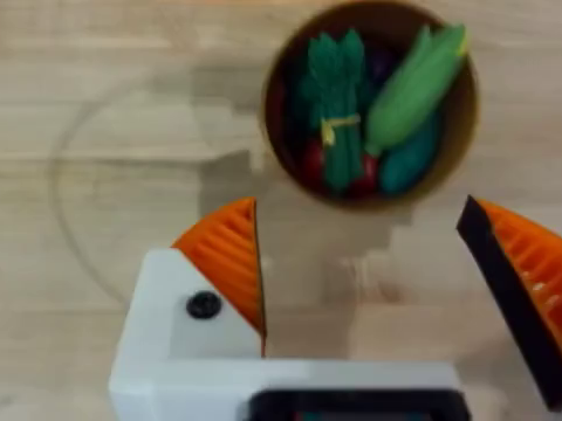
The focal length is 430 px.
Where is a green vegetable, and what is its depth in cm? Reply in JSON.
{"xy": [418, 85], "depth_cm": 28.3}
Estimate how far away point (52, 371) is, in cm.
39.3
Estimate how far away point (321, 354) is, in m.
0.394
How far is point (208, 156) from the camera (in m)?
0.377
